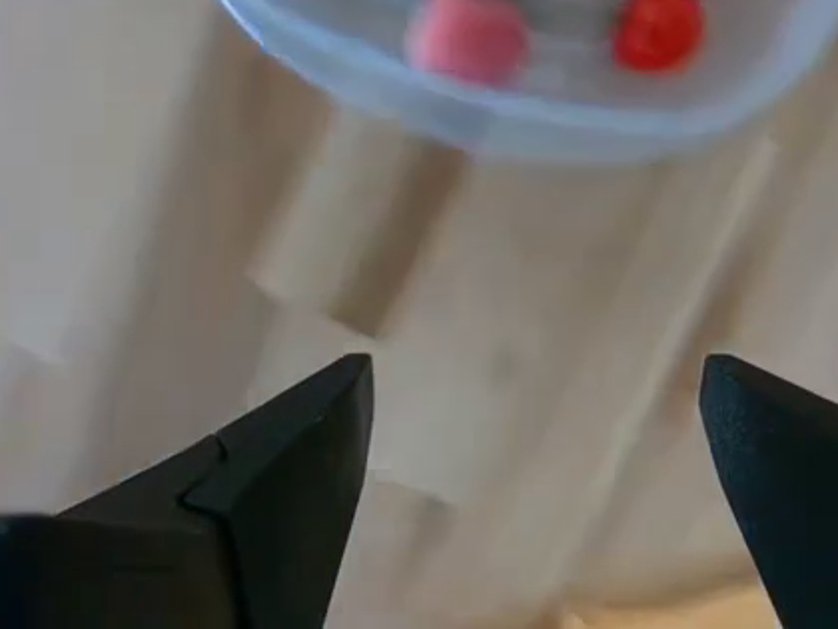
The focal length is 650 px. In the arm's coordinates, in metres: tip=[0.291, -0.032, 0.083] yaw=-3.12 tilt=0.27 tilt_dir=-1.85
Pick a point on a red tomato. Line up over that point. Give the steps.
Red tomato: at (661, 26)
Going straight down, the gripper lands at: (498, 310)
Offset right in the image ≈ 0.043 m
Offset up in the image ≈ 0.082 m
Image right, in the arm's axes = (cos(yaw), sin(yaw)) = (cos(-3.12), sin(-3.12)) = (-1.000, -0.022)
Image up, in the arm's axes = (-sin(yaw), cos(yaw)) = (0.022, -1.000)
Move = offset right × image right + offset up × image up = 0.043 × (-1.000, -0.022) + 0.082 × (0.022, -1.000) = (-0.041, -0.083) m
New position = tip + move = (0.291, -0.032) + (-0.041, -0.083) = (0.250, -0.115) m
Distance to move = √((-0.041)² + (-0.083)²) = 0.093 m
Already lined up (within 0.02 m)? 0.093 ≥ 0.02, so no
